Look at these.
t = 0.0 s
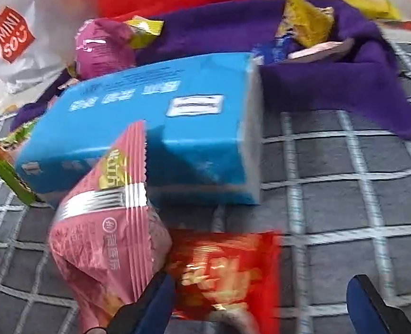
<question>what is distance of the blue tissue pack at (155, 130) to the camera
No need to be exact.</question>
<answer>139 mm</answer>
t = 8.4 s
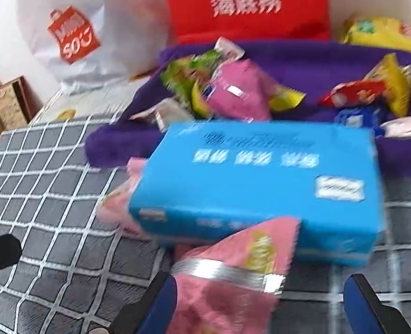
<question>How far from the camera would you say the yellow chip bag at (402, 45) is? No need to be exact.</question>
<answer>319 mm</answer>
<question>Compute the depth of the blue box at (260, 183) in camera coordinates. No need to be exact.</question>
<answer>166 mm</answer>
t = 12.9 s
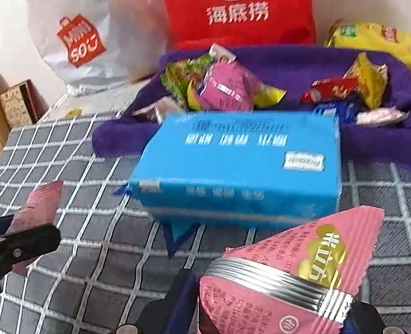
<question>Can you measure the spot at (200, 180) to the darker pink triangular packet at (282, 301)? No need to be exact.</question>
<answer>129 mm</answer>
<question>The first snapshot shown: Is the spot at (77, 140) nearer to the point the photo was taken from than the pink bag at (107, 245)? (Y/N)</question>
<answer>N</answer>
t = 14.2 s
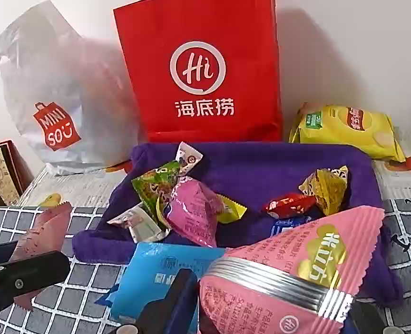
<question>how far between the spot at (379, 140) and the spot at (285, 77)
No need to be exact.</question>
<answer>204 mm</answer>
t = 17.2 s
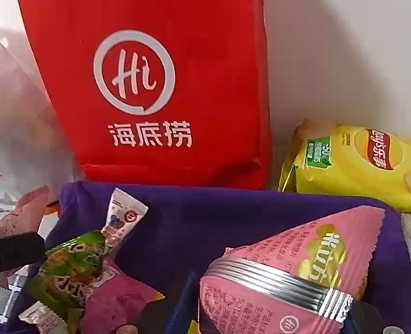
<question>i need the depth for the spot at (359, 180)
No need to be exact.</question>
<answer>267 mm</answer>
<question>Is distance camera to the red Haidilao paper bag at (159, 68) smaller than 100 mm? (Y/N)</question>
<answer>N</answer>
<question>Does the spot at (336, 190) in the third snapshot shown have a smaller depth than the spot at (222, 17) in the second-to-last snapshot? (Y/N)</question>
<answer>Y</answer>
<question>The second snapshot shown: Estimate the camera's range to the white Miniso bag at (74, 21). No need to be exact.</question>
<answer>389 mm</answer>
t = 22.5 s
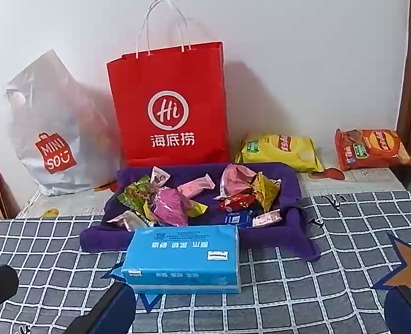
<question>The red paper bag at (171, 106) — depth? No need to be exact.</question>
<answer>580 mm</answer>
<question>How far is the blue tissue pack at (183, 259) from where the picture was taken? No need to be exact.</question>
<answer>363 mm</answer>
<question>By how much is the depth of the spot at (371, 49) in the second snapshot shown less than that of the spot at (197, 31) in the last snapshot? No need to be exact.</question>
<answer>300 mm</answer>
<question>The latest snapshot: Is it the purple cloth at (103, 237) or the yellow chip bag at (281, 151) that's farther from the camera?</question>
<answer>The yellow chip bag</answer>
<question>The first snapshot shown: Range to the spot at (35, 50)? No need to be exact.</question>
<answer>402 mm</answer>
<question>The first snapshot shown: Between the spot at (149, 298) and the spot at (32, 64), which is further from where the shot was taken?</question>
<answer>The spot at (32, 64)</answer>
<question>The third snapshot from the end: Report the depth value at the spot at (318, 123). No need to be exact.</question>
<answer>441 mm</answer>
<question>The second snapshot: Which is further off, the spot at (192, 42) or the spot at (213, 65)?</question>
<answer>The spot at (192, 42)</answer>
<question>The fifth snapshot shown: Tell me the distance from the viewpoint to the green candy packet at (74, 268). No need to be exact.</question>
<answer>216 mm</answer>
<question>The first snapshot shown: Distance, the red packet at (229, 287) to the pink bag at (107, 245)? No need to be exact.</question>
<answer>51 mm</answer>
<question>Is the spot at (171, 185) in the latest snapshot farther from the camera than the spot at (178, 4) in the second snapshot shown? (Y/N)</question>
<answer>Y</answer>
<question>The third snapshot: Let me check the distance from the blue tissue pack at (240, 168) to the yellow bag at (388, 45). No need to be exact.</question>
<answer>357 mm</answer>
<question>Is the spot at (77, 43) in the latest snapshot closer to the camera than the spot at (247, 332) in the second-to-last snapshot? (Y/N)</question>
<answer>N</answer>
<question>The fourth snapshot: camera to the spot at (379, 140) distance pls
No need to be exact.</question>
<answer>405 mm</answer>
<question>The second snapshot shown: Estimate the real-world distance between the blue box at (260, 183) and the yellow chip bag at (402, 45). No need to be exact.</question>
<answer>339 mm</answer>
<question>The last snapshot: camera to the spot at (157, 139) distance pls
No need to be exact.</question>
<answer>620 mm</answer>
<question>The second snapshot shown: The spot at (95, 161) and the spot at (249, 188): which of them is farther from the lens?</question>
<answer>The spot at (95, 161)</answer>
